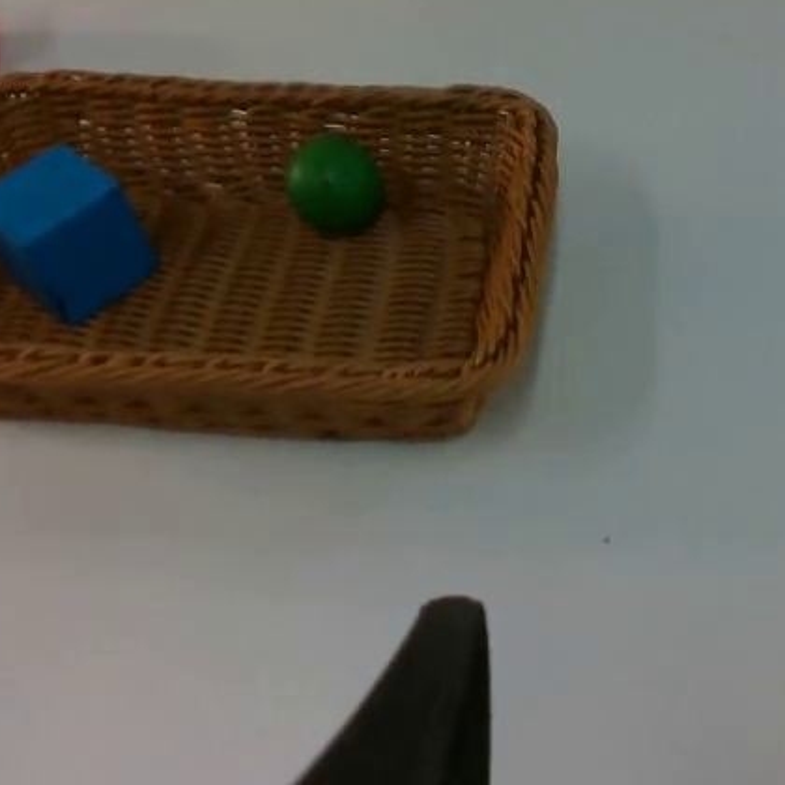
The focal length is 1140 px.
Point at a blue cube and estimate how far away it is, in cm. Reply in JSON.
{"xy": [62, 228], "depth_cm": 48.2}
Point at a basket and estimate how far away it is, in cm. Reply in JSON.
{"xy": [511, 264], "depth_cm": 45.3}
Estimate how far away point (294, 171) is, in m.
0.53
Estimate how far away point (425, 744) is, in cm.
8.5
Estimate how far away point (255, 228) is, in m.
0.55
